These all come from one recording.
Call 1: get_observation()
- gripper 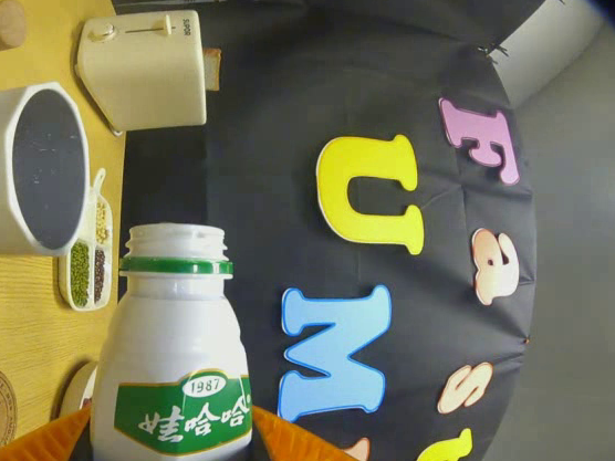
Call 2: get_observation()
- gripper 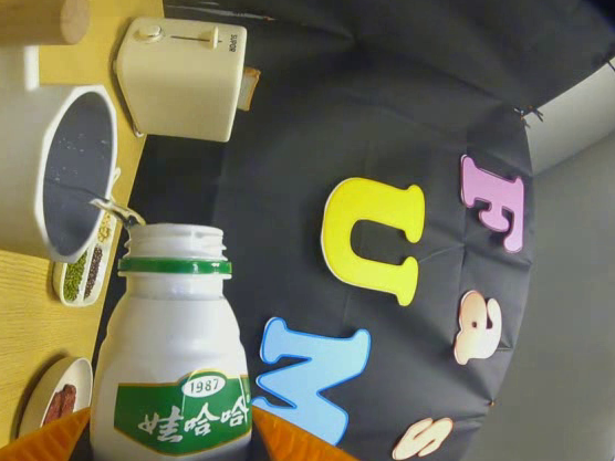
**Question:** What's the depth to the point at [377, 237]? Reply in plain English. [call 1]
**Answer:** From where the picture was taken, the point at [377, 237] is about 0.833 m away.

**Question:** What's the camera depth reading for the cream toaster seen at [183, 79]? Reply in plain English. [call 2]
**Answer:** The range from the camera to the cream toaster seen at [183, 79] is 0.391 m.

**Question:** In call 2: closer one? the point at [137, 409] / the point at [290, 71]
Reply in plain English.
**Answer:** Weighing the point at [137, 409] against the point at [290, 71] for camera distance, the nearer is the point at [137, 409].

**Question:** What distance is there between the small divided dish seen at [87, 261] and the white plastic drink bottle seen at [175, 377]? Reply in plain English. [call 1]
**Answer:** Taking depth into account, the small divided dish seen at [87, 261] and the white plastic drink bottle seen at [175, 377] are 0.286 m apart.

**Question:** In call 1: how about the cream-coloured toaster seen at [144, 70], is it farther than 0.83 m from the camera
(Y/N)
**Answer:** N.

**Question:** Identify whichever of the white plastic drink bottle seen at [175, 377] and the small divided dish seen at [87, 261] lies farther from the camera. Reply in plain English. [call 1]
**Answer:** For the white plastic drink bottle seen at [175, 377] versus the small divided dish seen at [87, 261], the deeper object is the small divided dish.

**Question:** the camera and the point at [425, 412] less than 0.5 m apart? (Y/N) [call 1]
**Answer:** N.

